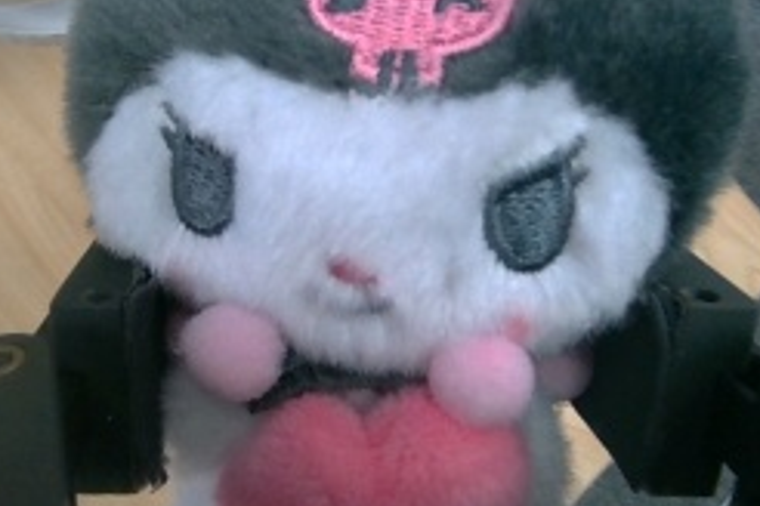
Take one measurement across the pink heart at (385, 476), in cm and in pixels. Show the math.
Actual size ≈ 3.2 cm
Edges: (223, 476), (526, 476)
Apparent size = 526 − 223 = 303 px
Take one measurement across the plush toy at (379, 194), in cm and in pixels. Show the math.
Actual size ≈ 6.8 cm
Edges: (91, 194), (709, 194)
Apparent size = 709 − 91 = 618 px
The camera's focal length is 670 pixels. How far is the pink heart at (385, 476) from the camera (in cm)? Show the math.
Distance from the camera = focal length × actual size ÷ apparent size = 670 × 3.2 ÷ 303 = 7.1 cm
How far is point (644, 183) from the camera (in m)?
0.069
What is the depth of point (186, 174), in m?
0.072
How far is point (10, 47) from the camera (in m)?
0.311
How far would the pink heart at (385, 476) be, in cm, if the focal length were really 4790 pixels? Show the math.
Distance from the camera = focal length × actual size ÷ apparent size = 4790 × 3.2 ÷ 303 = 50.6 cm
